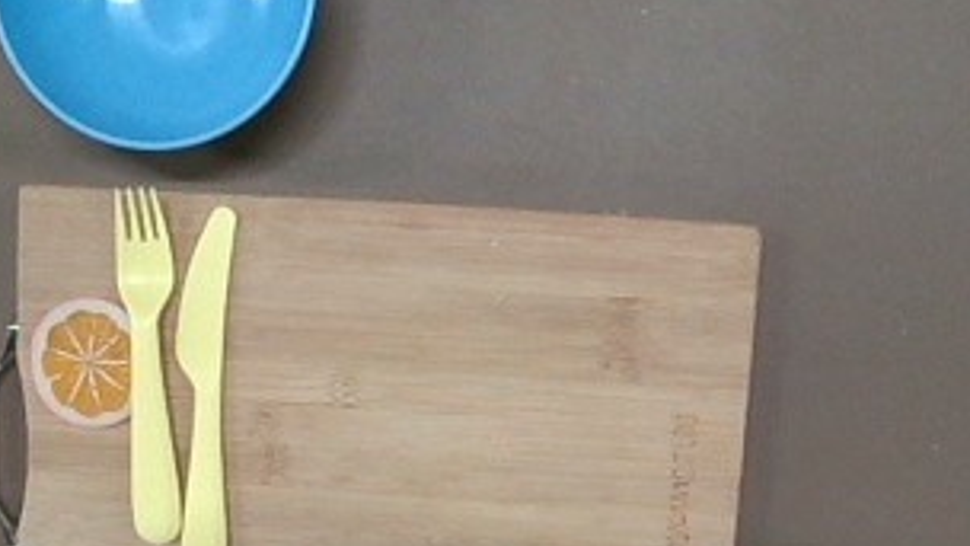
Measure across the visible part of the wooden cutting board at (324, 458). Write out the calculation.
Real size ≈ 32.1 cm
Edges: (29, 437), (738, 488)
Apparent size = √((738 - 29)² + (488 - 437)²) = 711 px
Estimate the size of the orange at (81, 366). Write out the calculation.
Real size ≈ 5.7 cm
Edges: (81, 298), (81, 426)
Apparent size = 426 - 298 = 128 px
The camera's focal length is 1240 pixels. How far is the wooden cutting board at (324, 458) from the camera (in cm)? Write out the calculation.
Distance = focal length · real size / apparent size = 1240 · 32.1 / 711 = 56.0 cm
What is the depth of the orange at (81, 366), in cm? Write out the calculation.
Distance = focal length · real size / apparent size = 1240 · 5.7 / 128 = 55.2 cm
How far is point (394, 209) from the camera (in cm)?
53.7
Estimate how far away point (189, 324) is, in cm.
54.6
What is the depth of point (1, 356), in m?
0.57
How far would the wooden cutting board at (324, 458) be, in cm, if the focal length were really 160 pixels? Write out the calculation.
Distance = focal length · real size / apparent size = 160 · 32.1 / 711 = 7.2 cm
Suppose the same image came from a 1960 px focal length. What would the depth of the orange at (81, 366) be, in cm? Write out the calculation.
Distance = focal length · real size / apparent size = 1960 · 5.7 / 128 = 87.3 cm
